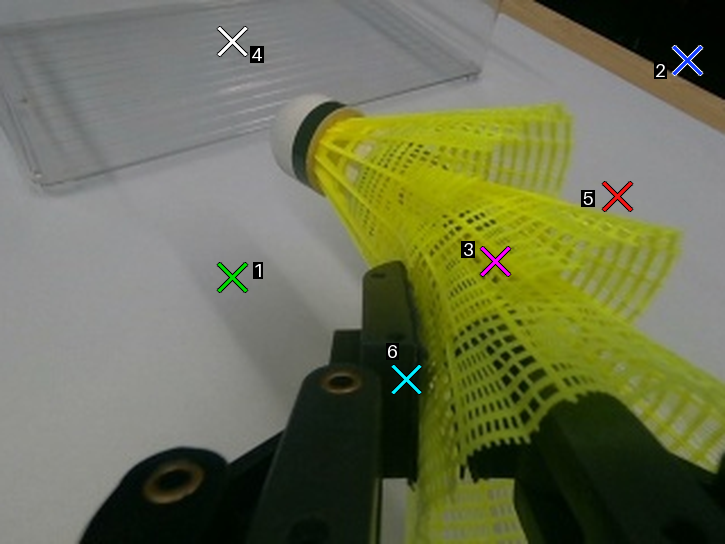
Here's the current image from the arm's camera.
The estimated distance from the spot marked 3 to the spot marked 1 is 13.0cm.
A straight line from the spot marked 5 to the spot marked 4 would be 24.3cm long.
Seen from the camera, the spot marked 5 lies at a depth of 24.5cm.
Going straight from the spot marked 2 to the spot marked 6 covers 176.4cm.
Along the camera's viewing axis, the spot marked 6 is 7.4cm out.
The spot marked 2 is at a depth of 140.8cm.
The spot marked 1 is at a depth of 19.0cm.
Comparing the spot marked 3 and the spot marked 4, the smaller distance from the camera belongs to the spot marked 3.
